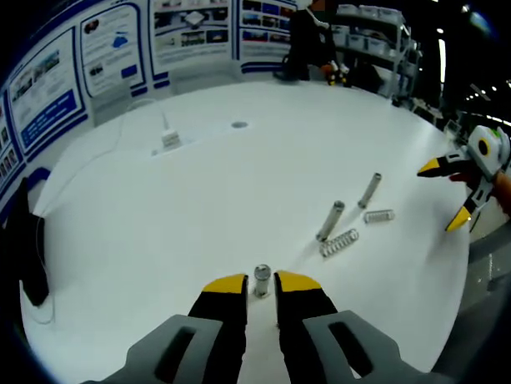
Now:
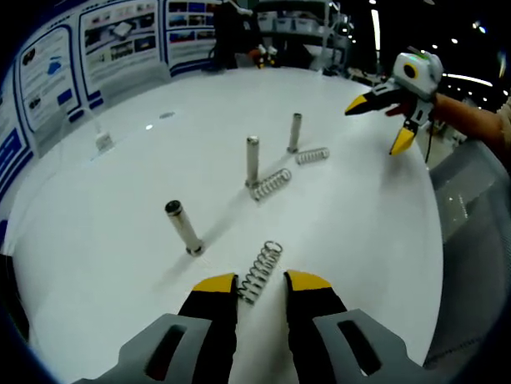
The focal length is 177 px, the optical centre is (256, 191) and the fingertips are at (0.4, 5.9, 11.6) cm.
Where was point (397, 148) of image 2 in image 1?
[452, 226]
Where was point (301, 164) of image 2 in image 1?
[368, 222]
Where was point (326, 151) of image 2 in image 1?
[391, 213]
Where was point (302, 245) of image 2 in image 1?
[352, 301]
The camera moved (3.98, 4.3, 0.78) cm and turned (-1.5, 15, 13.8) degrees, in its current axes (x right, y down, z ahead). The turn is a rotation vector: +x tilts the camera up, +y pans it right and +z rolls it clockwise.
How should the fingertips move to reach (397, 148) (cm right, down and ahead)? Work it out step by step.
Same point in image 1: (452, 226)
Lens distortion: too large to triangulate
Depth ≈ 17.4 cm
Right of the camera ≈ 18.4 cm
Down from the camera ≈ -5.7 cm
From the fingertips = (right, down, depth) - fingertips = (18.4, -5.7, 17.4) - (0.4, 5.9, 11.6) = (18.0, -11.6, 5.8) cm
Between the fingers? no
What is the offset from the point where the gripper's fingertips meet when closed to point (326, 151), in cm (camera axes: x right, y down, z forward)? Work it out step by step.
Same point in image 1: (391, 213)
Lens distortion: large, but it mostly cancels out here
Corrected for the turn = (391, 213) rotated by (1.5, -15, -13.8) degrees = (330, 182)
Shift in y = 182 - 151 = 31 px
Pixels from centre = 182 - 191 = -9 px
Depth = (focal length · move down - pixels from centre · move ahead) / shift = (177 · 4.3 - (-9) · 0.78) / 31 = (761.1 - (-7.02)) / 31 = 768.12 / 31 = 24.8 cm
Right of the camera ≈ 10.5 cm
Down from the camera ≈ -6.0 cm
From the fingertips = (right, down, depth) - fingertips = (10.5, -6.0, 24.8) - (0.4, 5.9, 11.6) = (10.1, -11.9, 13.2) cm
Between the fingers? no
